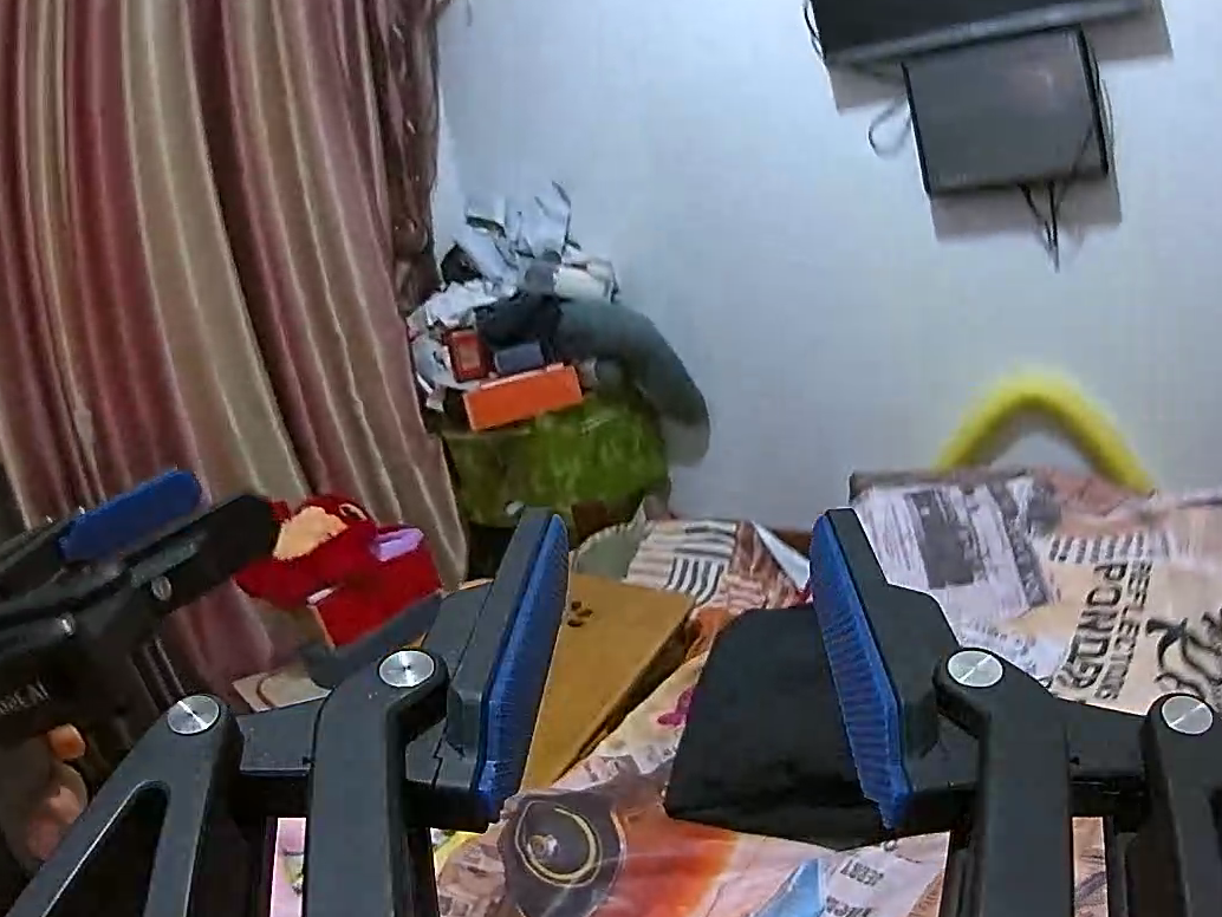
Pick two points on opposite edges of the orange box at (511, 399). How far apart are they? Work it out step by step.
True size ≈ 26.7 cm
Opposite edges: (465, 411), (578, 382)
Apparent size = sqrt((578 - 465)^2 + (411 - 382)^2) = 117 px
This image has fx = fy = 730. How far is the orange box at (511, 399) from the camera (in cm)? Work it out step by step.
Distance = focal length * true size / apparent size = 730 * 26.7 / 117 = 166.6 cm
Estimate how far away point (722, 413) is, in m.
1.904
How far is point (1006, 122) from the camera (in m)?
1.258
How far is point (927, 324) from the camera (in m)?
1.535
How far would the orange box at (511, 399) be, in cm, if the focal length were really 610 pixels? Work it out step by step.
Distance = focal length * true size / apparent size = 610 * 26.7 / 117 = 139.2 cm
